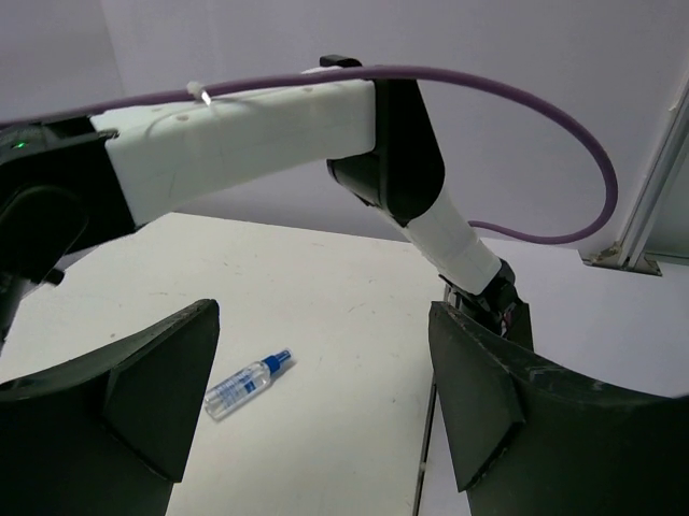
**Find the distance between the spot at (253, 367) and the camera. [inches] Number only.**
22.1

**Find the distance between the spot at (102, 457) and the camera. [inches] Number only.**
3.1

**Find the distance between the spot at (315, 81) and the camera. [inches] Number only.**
11.4

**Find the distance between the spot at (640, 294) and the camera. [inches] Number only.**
27.8

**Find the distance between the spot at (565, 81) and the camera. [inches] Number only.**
26.3

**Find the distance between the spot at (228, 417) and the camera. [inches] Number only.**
20.6

